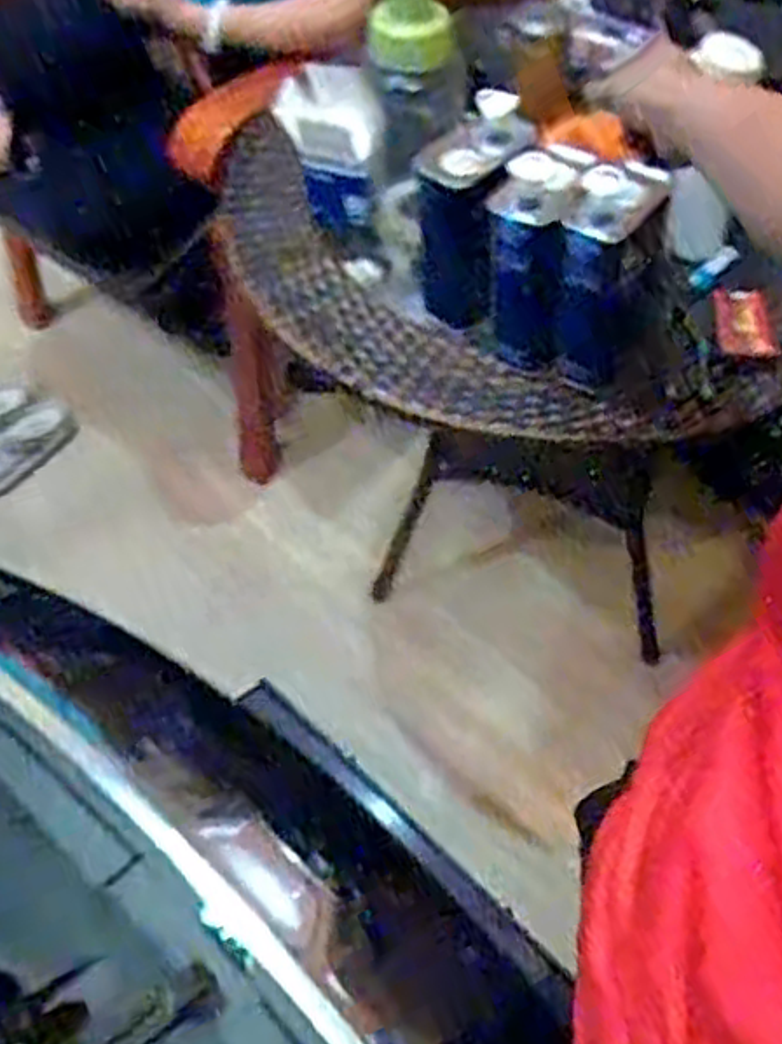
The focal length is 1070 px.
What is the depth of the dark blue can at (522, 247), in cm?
97.2
